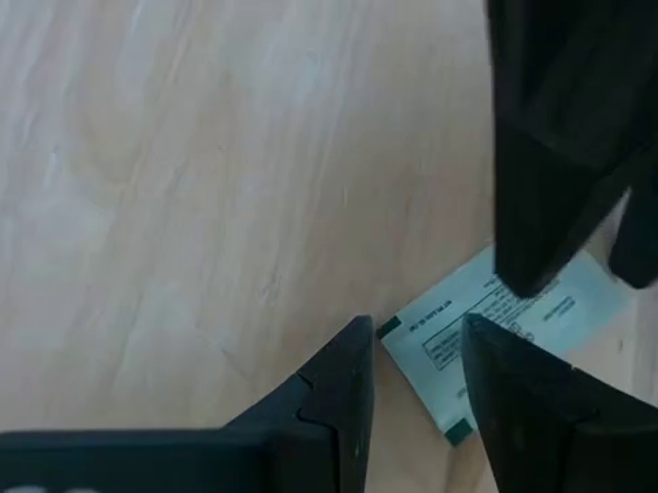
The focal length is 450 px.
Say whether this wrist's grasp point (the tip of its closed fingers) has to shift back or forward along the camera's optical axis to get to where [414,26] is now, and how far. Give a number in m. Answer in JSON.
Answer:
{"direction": "forward", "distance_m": 0.021}

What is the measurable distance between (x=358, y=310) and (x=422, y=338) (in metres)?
0.018

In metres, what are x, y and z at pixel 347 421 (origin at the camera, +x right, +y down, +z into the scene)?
(0.003, 0.026, 0.065)

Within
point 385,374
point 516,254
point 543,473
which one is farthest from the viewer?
point 385,374

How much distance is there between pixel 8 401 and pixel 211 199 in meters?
0.063

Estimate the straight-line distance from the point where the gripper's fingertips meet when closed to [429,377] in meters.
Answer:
0.014

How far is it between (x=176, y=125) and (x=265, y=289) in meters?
0.048

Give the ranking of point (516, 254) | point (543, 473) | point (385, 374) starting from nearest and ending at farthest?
point (543, 473), point (516, 254), point (385, 374)

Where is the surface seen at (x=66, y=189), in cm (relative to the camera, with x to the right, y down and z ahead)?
(-6.3, -1.4, 11.4)

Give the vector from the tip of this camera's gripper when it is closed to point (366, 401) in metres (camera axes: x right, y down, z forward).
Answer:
(-0.014, 0.010, -0.023)

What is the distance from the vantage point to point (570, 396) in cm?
6.2

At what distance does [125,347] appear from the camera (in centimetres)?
10.8

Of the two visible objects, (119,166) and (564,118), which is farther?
(119,166)

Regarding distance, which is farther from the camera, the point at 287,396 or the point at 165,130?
the point at 165,130

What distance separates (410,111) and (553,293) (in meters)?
0.064

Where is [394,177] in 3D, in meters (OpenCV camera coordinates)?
(0.018, -0.019, 0.119)

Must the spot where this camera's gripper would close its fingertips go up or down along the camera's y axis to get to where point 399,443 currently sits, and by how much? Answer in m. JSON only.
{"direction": "down", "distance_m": 0.028}

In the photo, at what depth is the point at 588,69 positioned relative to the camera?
0.060 m

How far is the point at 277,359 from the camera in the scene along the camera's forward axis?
0.109 m

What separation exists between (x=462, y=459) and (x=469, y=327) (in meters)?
0.037

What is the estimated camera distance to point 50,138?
0.381 ft

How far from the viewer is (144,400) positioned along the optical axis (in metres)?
0.106

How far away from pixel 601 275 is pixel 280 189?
9.2 cm

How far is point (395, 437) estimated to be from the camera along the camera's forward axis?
10.7 centimetres

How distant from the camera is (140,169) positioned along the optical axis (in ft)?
0.380

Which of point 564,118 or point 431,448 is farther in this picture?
point 431,448

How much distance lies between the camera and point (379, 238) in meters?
0.116
